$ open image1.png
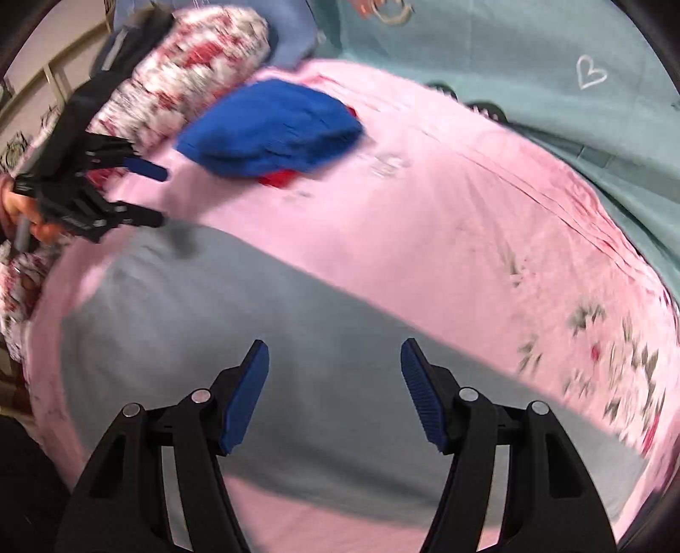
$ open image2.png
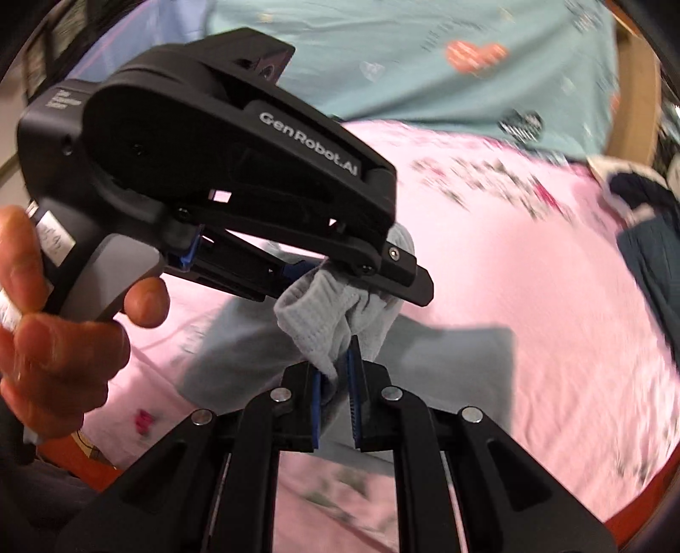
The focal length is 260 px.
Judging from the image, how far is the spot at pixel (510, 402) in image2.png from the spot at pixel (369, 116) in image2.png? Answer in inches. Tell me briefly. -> My estimate is 26.9 in.
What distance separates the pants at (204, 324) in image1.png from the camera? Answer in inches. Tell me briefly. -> 8.5 in.
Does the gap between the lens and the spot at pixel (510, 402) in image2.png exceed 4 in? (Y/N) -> Y
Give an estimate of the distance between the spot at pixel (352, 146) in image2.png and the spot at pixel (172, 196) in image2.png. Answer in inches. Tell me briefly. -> That's roughly 2.3 in.
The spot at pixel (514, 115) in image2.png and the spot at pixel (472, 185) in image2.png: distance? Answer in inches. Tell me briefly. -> Best guess: 14.3 in.
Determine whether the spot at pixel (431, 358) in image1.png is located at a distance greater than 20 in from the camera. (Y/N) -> N
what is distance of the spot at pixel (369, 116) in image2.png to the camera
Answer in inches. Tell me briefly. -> Estimated at 23.4 in.
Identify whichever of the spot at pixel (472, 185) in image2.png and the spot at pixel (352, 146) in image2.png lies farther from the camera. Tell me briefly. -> That would be the spot at pixel (472, 185) in image2.png.
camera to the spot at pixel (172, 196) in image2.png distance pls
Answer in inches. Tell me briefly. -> It's 2.7 in away.
